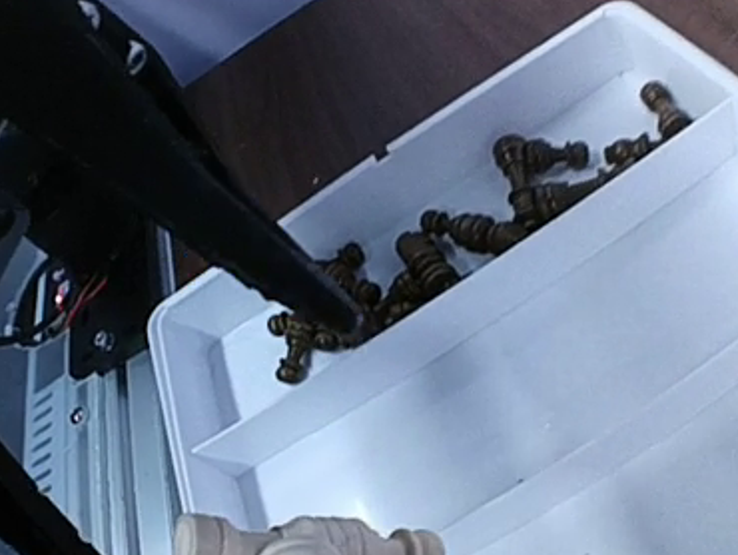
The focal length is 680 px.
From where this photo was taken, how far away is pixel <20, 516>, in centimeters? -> 11.8 centimeters
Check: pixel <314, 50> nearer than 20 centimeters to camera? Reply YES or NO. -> NO
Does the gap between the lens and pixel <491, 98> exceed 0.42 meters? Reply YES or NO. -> NO
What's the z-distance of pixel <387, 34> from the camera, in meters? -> 0.430 meters
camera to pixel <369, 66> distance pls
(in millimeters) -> 418 millimeters
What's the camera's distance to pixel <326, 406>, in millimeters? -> 272 millimeters
